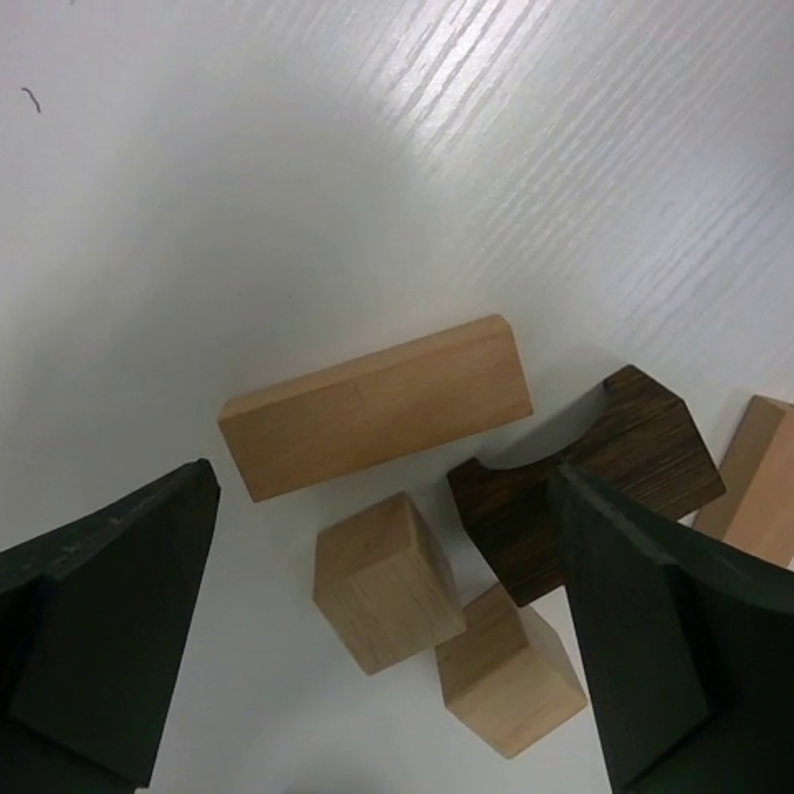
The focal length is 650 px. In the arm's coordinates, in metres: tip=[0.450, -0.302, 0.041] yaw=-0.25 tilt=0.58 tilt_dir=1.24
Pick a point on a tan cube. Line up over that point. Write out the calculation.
Tan cube: pixel (386, 591)
Where the gripper would land: (378, 456)
Offset right in the image ≈ 0.002 m
Offset up in the image ≈ -0.031 m
Image right, in the arm's axes = (cos(yaw), sin(yaw)) = (cos(-0.25), sin(-0.25)) = (0.969, -0.247)
Image up, in the arm's axes = (-sin(yaw), cos(yaw)) = (0.247, 0.969)
Move = offset right * image right + offset up * image up = 0.002 * (0.969, -0.247) + (-0.031) * (0.247, 0.969) = (-0.006, -0.031) m
Goal = tip + move = (0.450, -0.302) + (-0.006, -0.031) = (0.444, -0.333) m
Length of the move = sqrt((-0.006)^2 + (-0.031)^2) = 0.032 m
Lined up before the move (within 0.02 m)? 0.032 >= 0.02, so no
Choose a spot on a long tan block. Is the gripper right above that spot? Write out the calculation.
Long tan block: pixel (425, 392)
Where the gripper would land: (378, 456)
Offset right in the image ≈ 0.012 m
Offset up in the image ≈ 0.017 m
Image right, in the arm's axes = (cos(yaw), sin(yaw)) = (cos(-0.25), sin(-0.25)) = (0.969, -0.247)
Image up, in the arm's axes = (-sin(yaw), cos(yaw)) = (0.247, 0.969)
Move = offset right * image right + offset up * image up = 0.012 * (0.969, -0.247) + 0.017 * (0.247, 0.969) = (0.016, 0.014) m
Goal = tip + move = (0.450, -0.302) + (0.016, 0.014) = (0.466, -0.288) m
Length of the move = sqrt(0.016^2 + 0.014^2) = 0.021 m
Lined up (within 0.02 m)? 0.021 >= 0.02, so no
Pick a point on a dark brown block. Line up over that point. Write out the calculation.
Dark brown block: pixel (642, 447)
Where the gripper would land: (378, 456)
Offset right in the image ≈ 0.063 m
Offset up in the image ≈ 0.005 m
Image right, in the arm's axes = (cos(yaw), sin(yaw)) = (cos(-0.25), sin(-0.25)) = (0.969, -0.247)
Image up, in the arm's axes = (-sin(yaw), cos(yaw)) = (0.247, 0.969)
Move = offset right * image right + offset up * image up = 0.063 * (0.969, -0.247) + 0.005 * (0.247, 0.969) = (0.062, -0.011) m
Goal = tip + move = (0.450, -0.302) + (0.062, -0.011) = (0.512, -0.313) m
Length of the move = sqrt(0.062^2 + (-0.011)^2) = 0.063 m
Lined up before the move (within 0.02 m)? 0.063 >= 0.02, so no
